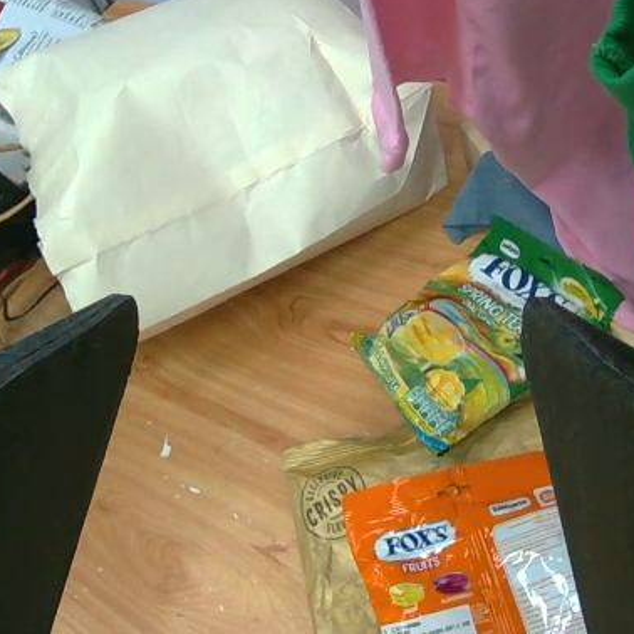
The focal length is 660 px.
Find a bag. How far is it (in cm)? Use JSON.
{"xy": [197, 135], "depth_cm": 47.2}
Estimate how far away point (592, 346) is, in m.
0.110
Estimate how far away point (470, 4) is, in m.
0.293
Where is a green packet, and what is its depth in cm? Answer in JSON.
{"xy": [446, 356], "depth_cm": 41.4}
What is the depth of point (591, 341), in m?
0.113
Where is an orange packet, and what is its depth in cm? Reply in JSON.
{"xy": [457, 549], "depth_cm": 34.0}
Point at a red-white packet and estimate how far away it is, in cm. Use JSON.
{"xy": [14, 14], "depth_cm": 67.8}
